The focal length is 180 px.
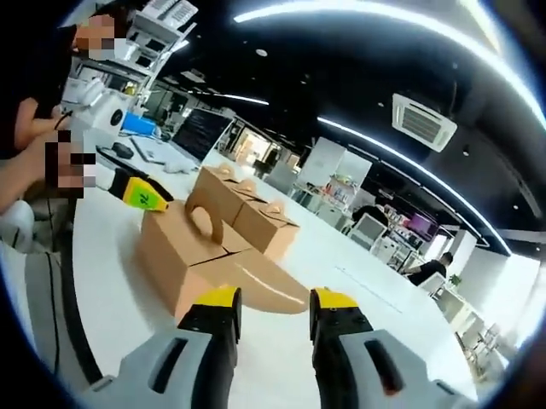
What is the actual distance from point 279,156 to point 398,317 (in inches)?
196.01

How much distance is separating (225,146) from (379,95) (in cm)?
410.5

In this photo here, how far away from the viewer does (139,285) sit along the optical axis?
144 mm

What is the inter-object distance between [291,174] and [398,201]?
3.50 m

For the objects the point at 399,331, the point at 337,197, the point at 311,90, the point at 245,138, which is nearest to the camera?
the point at 399,331

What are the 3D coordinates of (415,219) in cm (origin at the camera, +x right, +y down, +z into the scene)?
(247.8, 25.4, 249.5)

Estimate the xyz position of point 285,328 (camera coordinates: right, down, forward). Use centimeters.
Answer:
(1.3, 17.0, 20.5)

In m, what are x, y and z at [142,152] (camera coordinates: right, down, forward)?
(-0.470, -0.188, 0.488)

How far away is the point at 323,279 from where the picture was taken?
0.40 meters

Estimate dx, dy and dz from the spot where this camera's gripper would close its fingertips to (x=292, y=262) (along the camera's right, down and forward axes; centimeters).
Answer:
(2.7, 7.9, 27.4)

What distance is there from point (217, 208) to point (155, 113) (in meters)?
6.03

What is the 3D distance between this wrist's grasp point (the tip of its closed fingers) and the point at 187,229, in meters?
0.11

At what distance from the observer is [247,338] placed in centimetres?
16.3

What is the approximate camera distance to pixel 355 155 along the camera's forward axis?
13.046 feet

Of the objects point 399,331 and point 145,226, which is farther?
point 399,331

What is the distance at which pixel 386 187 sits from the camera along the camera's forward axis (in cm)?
452.9

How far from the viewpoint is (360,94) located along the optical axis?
235.1cm

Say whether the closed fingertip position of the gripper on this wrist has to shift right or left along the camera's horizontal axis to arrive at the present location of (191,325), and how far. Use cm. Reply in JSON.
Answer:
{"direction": "left", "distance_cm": 4.8}

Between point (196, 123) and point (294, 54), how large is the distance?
264.1cm

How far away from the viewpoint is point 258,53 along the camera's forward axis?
2461mm

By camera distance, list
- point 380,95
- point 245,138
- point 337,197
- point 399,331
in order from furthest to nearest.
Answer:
1. point 245,138
2. point 337,197
3. point 380,95
4. point 399,331

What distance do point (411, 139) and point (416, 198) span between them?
261.2 centimetres

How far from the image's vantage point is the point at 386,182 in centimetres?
454.8

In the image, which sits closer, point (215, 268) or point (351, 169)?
point (215, 268)

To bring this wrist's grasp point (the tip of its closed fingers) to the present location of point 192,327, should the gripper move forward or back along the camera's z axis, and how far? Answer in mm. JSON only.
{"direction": "back", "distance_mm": 70}

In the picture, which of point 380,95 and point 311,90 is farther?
point 311,90

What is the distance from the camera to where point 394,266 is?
9.875 ft
